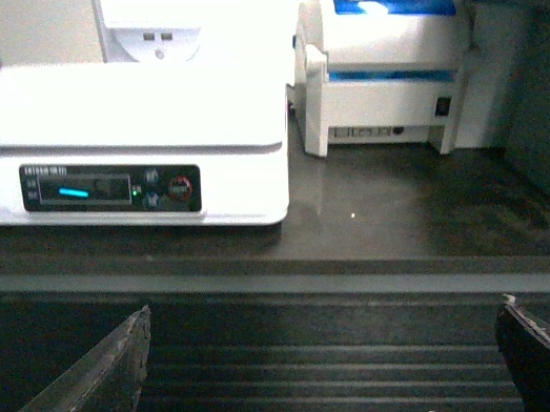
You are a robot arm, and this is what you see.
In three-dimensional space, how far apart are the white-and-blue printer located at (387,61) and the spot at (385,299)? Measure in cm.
25.1 centimetres
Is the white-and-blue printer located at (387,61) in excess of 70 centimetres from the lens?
no
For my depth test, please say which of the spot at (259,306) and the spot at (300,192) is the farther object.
the spot at (300,192)
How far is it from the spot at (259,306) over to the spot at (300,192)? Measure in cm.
13.0 centimetres
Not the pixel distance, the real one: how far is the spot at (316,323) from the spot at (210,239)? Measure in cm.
10.9 centimetres
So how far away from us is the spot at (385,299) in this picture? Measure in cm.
33.4 centimetres
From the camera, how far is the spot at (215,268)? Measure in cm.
31.6 centimetres
